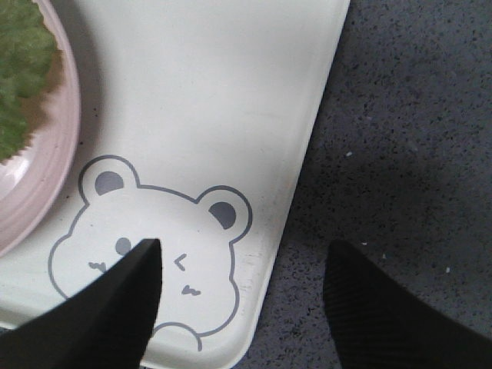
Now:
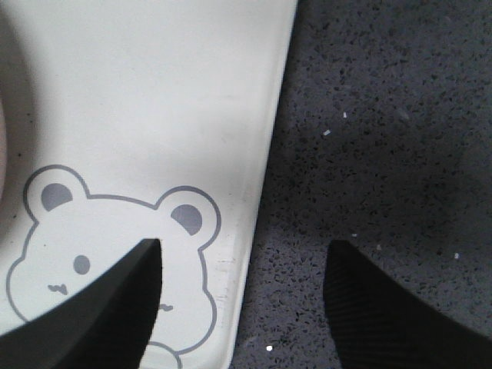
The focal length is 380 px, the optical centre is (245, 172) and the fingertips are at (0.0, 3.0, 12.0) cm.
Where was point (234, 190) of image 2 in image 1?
[266, 194]
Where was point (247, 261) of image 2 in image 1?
[274, 257]
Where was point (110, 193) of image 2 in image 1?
[158, 185]
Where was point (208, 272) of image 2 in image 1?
[236, 263]
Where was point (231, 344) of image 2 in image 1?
[251, 330]
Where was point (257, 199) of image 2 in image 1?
[287, 204]
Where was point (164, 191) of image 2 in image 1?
[206, 188]
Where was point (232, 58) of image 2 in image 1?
[277, 83]
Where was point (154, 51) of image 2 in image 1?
[212, 69]
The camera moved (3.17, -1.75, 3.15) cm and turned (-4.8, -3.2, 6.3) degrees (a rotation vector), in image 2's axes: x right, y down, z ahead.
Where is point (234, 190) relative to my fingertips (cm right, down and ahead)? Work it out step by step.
In image 1: (266, 194)
Lens distortion: small
Corrected for the turn = (266, 194) rotated by (4.8, 3.2, -6.3) degrees = (288, 159)
Parallax in x = 288 - 234 = 54 px
Pixels from centre = 288 - 245 = 43 px
Depth = (focal length * move right - pixels from centre * move ahead) / parallax = (380 * 3.17 - 43 * 3.15) / 54 = (1204.6 - 135.45) / 54 = 1069.15 / 54 = 19.8 cm
Right of the camera = (x - centre x) * depth / focal length = (234 - 245) * 19.8 / 380 = -0.6 cm
Down from the camera = (y - centre y) * depth / focal length = (190 - 172) * 19.8 / 380 = 0.9 cm
Offset = (right, down, depth) - fingertips = (-0.6, 0.9, 19.8) - (0.0, 3.0, 12.0) = (-0.6, -2.1, 7.8) cm
Between the fingers? no
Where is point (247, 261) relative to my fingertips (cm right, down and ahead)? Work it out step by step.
In image 1: (274, 257)
Lens distortion: small
Corrected for the turn = (274, 257) rotated by (4.8, 3.2, -6.3) degrees = (302, 220)
Parallax in x = 302 - 247 = 55 px
Pixels from centre = 302 - 245 = 57 px
Depth = (focal length * move right - pixels from centre * move ahead) / parallax = (380 * 3.17 - 57 * 3.15) / 55 = (1204.6 - 179.55) / 55 = 1025.05 / 55 = 18.6 cm
Right of the camera = (x - centre x) * depth / focal length = (247 - 245) * 18.6 / 380 = 0.1 cm
Down from the camera = (y - centre y) * depth / focal length = (261 - 172) * 18.6 / 380 = 4.4 cm
Offset = (right, down, depth) - fingertips = (0.1, 4.4, 18.6) - (0.0, 3.0, 12.0) = (0.1, 1.4, 6.6) cm
Between the fingers? no
